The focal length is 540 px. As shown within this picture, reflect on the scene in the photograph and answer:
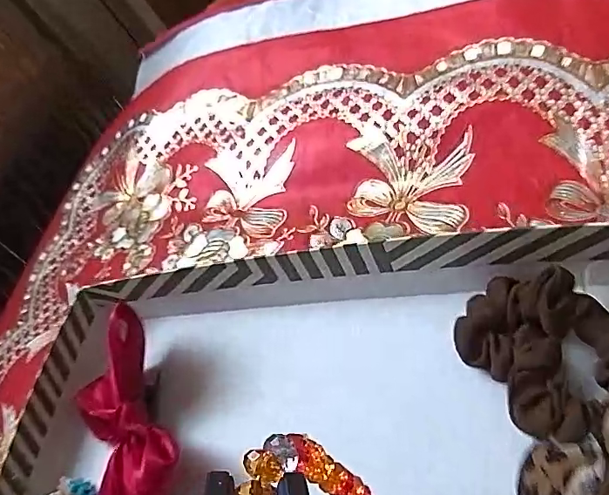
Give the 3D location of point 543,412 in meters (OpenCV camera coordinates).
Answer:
(0.084, 0.053, 0.167)

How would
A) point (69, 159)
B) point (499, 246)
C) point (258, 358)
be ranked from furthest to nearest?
point (69, 159) > point (258, 358) > point (499, 246)

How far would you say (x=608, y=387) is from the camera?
16.3 cm

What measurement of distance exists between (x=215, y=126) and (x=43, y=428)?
0.234m

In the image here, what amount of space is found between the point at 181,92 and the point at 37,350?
8.85 inches

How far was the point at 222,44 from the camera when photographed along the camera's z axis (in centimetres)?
39.7

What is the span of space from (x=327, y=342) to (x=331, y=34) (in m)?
0.218

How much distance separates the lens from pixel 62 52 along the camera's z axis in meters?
0.592

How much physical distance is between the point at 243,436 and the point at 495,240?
13.7 centimetres

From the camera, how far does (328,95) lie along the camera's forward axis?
331 millimetres

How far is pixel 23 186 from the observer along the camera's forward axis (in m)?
0.554

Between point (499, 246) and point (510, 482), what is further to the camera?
point (499, 246)

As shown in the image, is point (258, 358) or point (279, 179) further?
point (279, 179)

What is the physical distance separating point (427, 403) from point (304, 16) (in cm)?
28.3

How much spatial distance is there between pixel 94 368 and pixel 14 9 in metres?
0.487

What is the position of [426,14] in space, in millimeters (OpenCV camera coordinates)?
(79, -150, 313)

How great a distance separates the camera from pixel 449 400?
200mm

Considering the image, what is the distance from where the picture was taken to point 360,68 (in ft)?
1.070

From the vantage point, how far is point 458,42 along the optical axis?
0.294m

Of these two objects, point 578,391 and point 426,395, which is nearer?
point 578,391

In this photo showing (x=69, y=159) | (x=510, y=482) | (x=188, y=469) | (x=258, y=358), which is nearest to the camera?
(x=510, y=482)

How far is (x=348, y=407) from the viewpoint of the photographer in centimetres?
21.7

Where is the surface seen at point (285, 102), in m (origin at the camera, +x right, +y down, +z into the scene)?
(-0.011, -0.096, 0.347)
